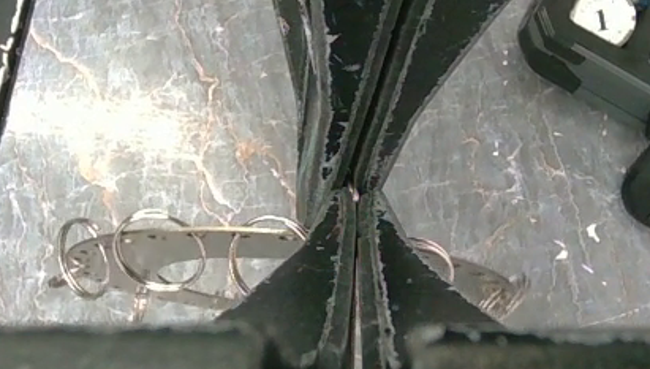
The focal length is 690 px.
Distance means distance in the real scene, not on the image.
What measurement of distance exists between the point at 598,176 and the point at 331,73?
1.114 feet

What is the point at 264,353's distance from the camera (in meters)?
0.039

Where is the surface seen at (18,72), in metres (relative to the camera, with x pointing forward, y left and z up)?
(0.397, 0.175, 0.065)

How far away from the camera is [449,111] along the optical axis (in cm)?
41.7

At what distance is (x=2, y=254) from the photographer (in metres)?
0.378

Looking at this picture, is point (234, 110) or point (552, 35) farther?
point (234, 110)

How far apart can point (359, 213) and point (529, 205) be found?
1.000 feet

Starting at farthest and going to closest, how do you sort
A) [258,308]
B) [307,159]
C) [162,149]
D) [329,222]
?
1. [162,149]
2. [307,159]
3. [329,222]
4. [258,308]

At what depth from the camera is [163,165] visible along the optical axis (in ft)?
1.295

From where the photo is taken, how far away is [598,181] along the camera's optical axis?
418 millimetres

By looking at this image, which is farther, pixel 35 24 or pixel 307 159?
pixel 35 24

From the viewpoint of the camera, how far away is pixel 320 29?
11.8 cm

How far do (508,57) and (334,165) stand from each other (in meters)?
0.318

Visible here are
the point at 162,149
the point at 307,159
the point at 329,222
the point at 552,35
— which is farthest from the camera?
the point at 162,149

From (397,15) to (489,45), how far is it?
1.081ft

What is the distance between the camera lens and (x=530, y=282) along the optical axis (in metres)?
0.401

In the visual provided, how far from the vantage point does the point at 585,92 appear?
40.0 cm

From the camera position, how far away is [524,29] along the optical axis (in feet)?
1.290

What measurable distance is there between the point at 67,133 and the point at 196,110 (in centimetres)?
7.3

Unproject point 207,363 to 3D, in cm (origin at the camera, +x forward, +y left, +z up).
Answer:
(3.4, 0.6, -0.8)

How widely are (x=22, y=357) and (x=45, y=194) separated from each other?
1.239 feet

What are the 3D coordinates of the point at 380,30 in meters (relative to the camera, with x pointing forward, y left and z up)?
(0.118, -0.010, 0.027)
